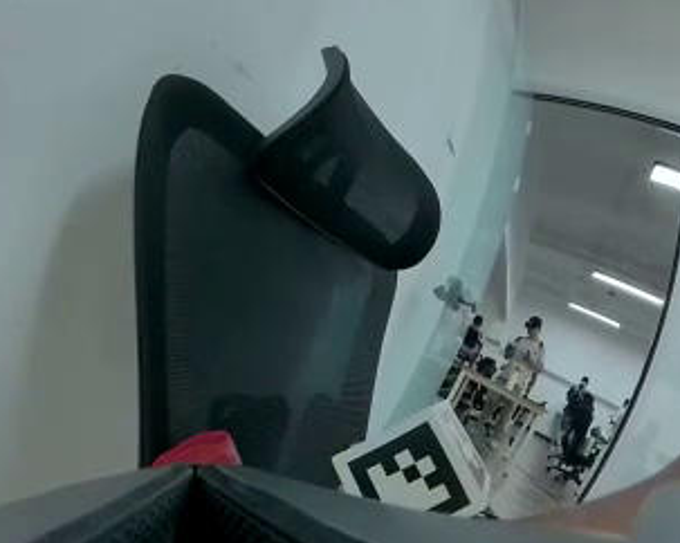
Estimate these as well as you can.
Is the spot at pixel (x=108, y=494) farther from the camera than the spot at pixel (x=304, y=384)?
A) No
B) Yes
A) No
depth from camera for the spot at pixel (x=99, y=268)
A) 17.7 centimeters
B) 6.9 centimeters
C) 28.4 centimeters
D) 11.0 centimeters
C) 28.4 centimeters
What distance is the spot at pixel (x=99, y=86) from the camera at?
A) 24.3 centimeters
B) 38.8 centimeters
A) 24.3 centimeters
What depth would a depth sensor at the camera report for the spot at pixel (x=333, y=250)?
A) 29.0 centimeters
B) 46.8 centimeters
B) 46.8 centimeters
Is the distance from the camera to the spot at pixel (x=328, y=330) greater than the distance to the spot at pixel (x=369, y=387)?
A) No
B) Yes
A) No
